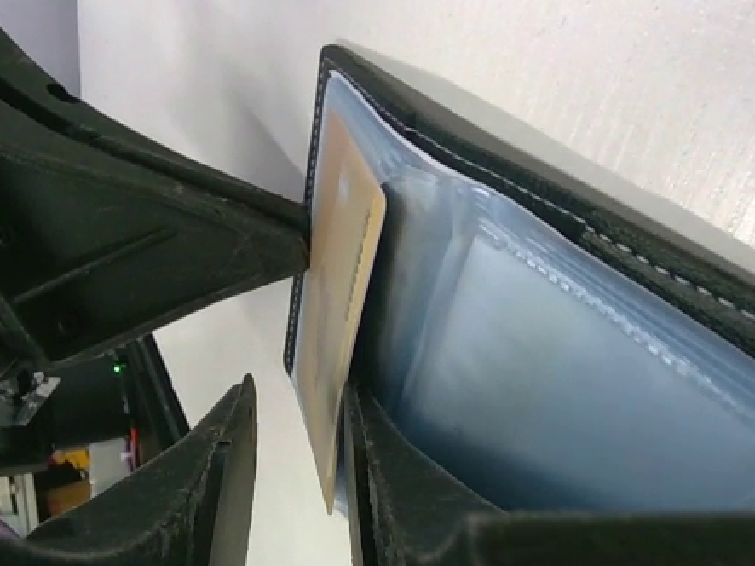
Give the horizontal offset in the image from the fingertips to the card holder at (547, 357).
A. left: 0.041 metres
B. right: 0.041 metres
B.
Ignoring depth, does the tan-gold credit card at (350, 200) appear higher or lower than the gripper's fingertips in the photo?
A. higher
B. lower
A.
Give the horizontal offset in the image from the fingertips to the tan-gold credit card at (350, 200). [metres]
Right: 0.011 metres.
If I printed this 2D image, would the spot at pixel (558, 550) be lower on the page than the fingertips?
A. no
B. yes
B.
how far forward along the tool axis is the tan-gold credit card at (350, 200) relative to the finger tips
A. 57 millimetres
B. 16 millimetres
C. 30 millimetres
C.
